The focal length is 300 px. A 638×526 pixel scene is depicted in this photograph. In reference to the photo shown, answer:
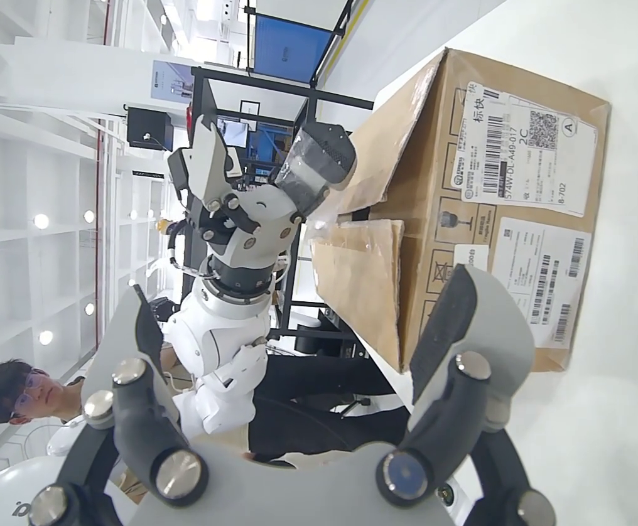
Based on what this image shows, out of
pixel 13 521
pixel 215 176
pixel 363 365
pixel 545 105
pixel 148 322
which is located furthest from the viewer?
pixel 363 365

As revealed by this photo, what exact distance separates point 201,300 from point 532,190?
0.31 m

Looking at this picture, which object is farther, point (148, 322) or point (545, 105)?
point (545, 105)

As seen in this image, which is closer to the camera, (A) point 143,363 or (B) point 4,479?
(A) point 143,363

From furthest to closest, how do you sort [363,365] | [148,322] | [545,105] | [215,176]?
[363,365] → [545,105] → [215,176] → [148,322]

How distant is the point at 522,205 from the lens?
0.24 metres

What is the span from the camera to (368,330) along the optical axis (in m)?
0.29

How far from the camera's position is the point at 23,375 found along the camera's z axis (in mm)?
966

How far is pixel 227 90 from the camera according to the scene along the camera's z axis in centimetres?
313.9

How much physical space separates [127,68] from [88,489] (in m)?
4.46

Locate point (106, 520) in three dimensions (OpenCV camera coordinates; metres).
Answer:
(-0.046, 0.056, 0.061)

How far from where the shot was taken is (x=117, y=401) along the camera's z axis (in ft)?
0.22

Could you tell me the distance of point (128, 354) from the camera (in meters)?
0.08

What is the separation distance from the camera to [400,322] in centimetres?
24.4

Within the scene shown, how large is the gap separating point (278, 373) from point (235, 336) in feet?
2.63

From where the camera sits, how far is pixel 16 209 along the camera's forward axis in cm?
383.2

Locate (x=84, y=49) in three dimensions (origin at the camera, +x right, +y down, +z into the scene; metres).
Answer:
(-2.683, -2.423, 3.142)

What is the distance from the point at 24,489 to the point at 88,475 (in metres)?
0.49

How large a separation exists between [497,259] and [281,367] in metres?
0.96

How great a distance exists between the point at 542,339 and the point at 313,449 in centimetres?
91.0

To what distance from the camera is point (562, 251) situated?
0.827 feet

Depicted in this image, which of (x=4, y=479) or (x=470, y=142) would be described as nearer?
(x=470, y=142)

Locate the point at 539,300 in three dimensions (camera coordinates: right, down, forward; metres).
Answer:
(0.182, 0.034, 0.254)
